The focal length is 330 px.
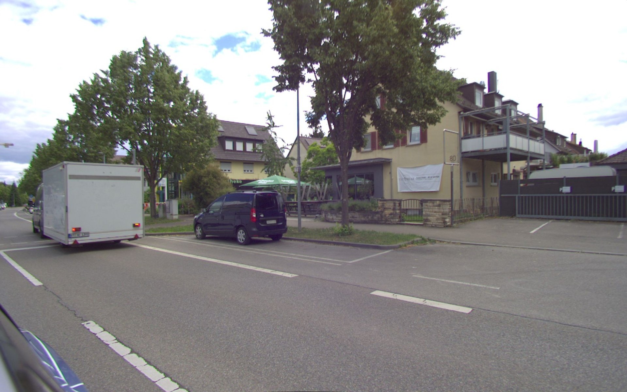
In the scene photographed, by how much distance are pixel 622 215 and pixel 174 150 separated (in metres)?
26.2

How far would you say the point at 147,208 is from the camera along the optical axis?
10860mm

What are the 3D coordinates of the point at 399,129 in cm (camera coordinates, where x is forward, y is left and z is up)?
(1223, -340, 238)

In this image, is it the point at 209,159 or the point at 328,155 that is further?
the point at 328,155

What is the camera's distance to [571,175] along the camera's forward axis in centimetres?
1490

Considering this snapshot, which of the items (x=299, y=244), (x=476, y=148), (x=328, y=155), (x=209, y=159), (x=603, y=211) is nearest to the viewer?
(x=299, y=244)

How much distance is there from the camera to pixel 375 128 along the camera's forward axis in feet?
44.5

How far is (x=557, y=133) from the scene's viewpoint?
120ft

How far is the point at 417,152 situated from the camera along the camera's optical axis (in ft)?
71.4

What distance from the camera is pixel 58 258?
916 centimetres

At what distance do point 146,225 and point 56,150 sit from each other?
32.5m

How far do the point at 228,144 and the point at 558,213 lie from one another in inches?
1387

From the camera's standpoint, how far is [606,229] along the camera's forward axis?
11594mm

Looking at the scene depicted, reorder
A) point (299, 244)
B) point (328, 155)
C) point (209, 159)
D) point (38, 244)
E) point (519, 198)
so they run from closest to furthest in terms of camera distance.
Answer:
point (299, 244), point (38, 244), point (519, 198), point (209, 159), point (328, 155)

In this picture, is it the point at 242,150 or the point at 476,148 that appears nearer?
the point at 476,148

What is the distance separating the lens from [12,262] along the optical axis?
8806 mm

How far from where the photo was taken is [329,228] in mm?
15052

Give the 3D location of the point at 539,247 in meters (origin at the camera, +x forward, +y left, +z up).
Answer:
(9.15, -6.48, -1.44)

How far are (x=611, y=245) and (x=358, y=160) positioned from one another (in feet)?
57.7

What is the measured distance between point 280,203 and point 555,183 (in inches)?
520

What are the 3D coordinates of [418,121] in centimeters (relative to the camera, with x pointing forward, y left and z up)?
(1148, -388, 250)

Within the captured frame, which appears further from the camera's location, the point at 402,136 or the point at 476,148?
the point at 476,148

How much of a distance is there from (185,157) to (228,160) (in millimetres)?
18652
